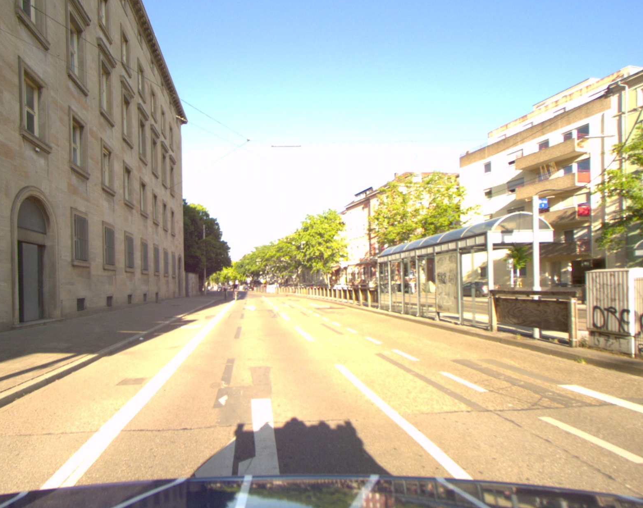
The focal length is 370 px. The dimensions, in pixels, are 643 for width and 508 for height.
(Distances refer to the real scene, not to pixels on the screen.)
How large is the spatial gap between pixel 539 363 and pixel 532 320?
1.49 meters

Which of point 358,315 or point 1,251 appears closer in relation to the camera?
point 1,251

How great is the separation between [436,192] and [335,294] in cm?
2189

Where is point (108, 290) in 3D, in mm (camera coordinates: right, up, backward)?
(-11070, -1845, -17440)

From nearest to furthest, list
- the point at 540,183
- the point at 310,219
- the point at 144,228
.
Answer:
the point at 144,228 → the point at 540,183 → the point at 310,219

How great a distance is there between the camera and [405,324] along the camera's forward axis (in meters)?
13.9

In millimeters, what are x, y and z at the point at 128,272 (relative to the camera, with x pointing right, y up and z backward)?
(-11553, -1011, -20347)

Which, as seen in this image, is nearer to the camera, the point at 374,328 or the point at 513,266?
the point at 374,328

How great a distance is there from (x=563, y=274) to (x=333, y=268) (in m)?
37.8

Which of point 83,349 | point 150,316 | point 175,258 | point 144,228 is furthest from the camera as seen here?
point 175,258

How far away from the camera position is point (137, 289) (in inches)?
869

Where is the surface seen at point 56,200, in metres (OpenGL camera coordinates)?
(-10.14, 2.12, -12.78)

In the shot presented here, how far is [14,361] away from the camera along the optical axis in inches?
261

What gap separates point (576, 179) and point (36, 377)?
39163 millimetres

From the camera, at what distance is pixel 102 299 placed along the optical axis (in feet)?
54.5

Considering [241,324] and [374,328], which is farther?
[241,324]

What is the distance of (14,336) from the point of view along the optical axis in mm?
9424

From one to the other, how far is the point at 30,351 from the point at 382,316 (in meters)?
13.0

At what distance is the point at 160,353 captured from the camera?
28.0 ft

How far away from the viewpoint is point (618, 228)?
91.4 ft

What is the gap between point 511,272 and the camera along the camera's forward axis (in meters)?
41.7

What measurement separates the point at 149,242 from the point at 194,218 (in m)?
30.1

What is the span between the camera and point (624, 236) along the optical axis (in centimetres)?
3334
